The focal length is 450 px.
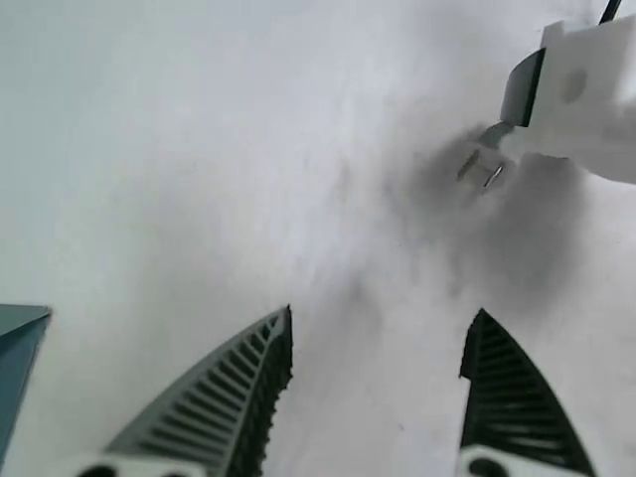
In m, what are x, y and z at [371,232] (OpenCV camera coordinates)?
(0.025, -0.001, 0.179)

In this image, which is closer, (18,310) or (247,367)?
(247,367)

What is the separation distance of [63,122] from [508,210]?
208mm

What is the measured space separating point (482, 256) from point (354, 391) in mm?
68

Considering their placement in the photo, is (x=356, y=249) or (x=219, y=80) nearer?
(x=356, y=249)

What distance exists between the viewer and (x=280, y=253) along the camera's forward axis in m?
0.182

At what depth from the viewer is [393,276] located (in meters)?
0.171

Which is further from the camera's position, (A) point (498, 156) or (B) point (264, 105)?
(B) point (264, 105)

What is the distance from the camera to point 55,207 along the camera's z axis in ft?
0.681

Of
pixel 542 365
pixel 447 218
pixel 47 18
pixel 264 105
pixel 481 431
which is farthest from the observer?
pixel 47 18

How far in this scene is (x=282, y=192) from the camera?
0.192m

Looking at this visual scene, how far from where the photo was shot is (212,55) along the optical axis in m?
0.223

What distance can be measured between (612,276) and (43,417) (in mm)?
216

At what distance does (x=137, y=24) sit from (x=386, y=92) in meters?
0.138

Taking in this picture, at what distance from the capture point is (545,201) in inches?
6.75

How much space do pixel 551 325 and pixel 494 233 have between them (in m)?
0.037

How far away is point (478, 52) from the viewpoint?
0.200 m

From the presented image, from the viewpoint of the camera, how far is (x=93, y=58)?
235 mm

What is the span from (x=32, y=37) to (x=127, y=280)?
0.158m

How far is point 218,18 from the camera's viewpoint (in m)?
0.231

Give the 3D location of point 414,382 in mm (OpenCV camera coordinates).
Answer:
(37, 52, 157)

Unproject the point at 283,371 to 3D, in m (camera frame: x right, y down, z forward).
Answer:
(-0.006, 0.036, 0.117)

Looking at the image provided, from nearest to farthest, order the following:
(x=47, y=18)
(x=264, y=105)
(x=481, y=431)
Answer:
(x=481, y=431), (x=264, y=105), (x=47, y=18)
